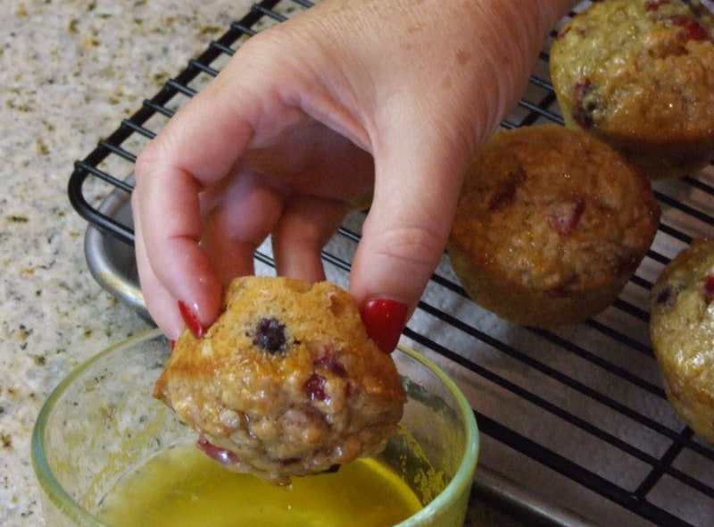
- dist the spot at pixel [709, 393] to the muffin at [285, 380]: 0.161 m
- the spot at pixel [523, 154] depth value: 0.561 m
- the muffin at [285, 380] camera range: 0.420 m
